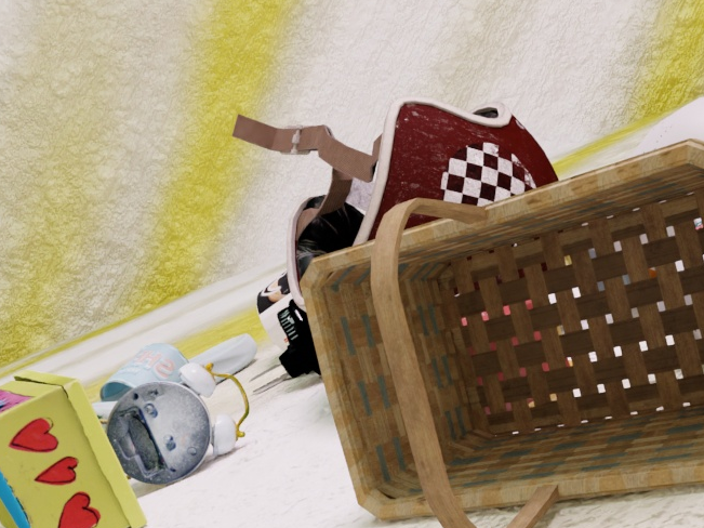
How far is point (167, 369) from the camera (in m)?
1.130
